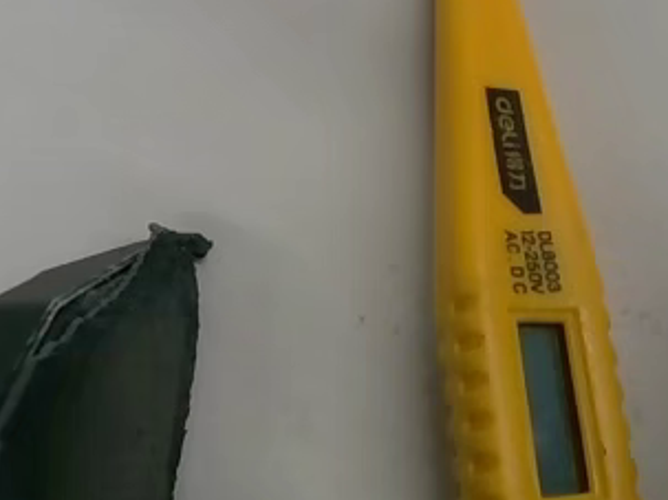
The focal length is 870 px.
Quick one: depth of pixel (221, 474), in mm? 93 mm, roughly.
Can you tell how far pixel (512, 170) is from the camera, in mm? Roughly 89 mm.
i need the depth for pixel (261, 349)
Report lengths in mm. Approximately 97 mm.
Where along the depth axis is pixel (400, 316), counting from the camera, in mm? It's 96 mm away.
